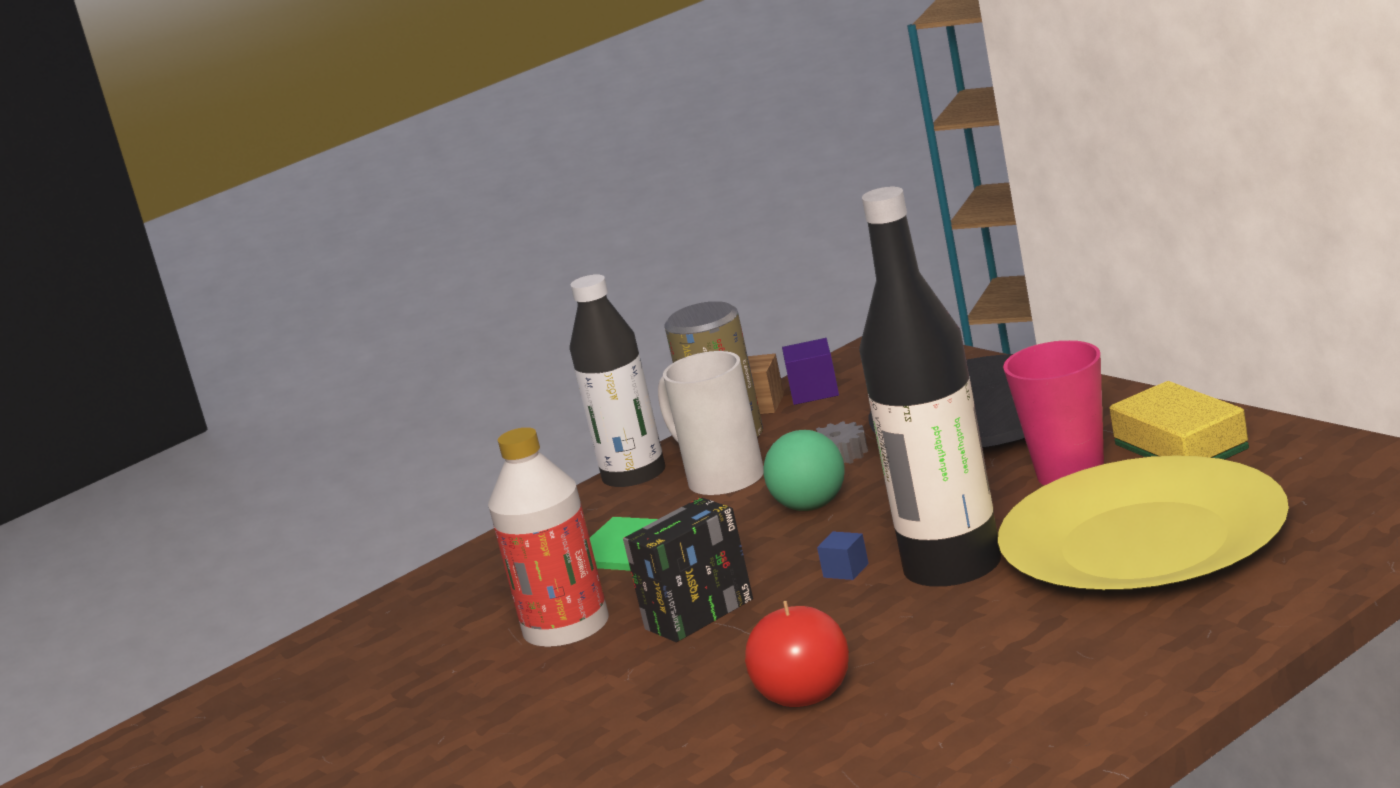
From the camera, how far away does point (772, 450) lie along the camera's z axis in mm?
1956

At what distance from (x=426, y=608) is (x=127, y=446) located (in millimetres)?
2894

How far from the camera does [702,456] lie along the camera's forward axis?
6.665ft

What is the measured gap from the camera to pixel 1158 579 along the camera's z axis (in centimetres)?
171.9

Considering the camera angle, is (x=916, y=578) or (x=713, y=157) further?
(x=713, y=157)

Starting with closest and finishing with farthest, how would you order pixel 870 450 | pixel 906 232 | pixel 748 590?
pixel 906 232 < pixel 748 590 < pixel 870 450

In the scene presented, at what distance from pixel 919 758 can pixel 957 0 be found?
2129 millimetres

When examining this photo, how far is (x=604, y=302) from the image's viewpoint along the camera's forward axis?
205.6cm

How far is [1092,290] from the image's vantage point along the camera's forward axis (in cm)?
239.2

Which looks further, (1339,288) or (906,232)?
(1339,288)

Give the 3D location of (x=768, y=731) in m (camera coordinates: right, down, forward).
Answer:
(0.047, 0.234, 1.659)

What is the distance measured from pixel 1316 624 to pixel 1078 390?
31.1 centimetres

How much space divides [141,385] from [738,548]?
3.09 metres

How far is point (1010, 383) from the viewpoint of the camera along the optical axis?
1.90 metres

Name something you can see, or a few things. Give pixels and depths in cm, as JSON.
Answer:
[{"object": "sponge", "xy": [1178, 424], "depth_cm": 189.4}, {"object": "mug", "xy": [711, 422], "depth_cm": 201.7}]

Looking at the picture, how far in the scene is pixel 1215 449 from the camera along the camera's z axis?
1893 millimetres

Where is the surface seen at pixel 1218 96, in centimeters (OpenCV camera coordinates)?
(46.8, -26.9, 216.5)

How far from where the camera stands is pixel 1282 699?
1605 mm
